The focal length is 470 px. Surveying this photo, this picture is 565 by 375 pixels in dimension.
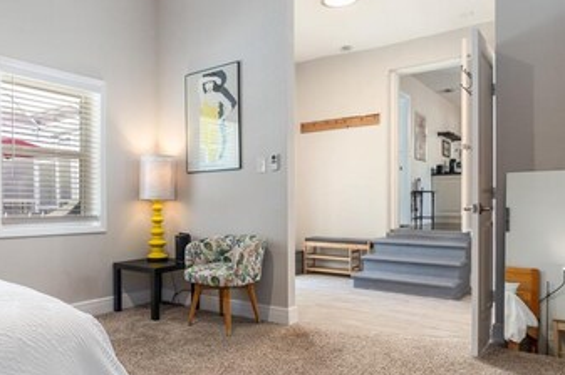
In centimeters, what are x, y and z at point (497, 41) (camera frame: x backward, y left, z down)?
(-302, -123, -86)

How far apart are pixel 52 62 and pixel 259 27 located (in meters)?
1.48

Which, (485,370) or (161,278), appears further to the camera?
(161,278)

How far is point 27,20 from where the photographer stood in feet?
9.49

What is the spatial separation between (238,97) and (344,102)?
2641 mm

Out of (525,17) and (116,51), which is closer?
(525,17)

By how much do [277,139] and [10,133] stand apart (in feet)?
5.92

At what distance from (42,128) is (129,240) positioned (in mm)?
1100

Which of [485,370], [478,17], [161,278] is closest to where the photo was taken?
[485,370]

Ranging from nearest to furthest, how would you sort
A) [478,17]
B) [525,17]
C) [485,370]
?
[485,370] → [525,17] → [478,17]

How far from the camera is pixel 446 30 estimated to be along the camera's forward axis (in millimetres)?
5227

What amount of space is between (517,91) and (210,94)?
201 centimetres

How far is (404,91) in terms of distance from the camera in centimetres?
692

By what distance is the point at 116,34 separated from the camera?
353cm

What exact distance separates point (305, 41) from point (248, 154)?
7.83 feet

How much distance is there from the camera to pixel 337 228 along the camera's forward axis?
595 centimetres

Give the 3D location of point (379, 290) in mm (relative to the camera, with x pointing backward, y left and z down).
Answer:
(-4738, -903, 1004)

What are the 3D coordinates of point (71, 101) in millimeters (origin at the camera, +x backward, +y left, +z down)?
(-3249, 1562, -638)

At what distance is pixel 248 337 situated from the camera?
9.46 ft

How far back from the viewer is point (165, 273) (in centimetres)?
351

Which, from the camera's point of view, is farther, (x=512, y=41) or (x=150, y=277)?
(x=150, y=277)

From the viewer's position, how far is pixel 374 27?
16.5ft

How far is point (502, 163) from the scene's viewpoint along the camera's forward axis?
301 cm
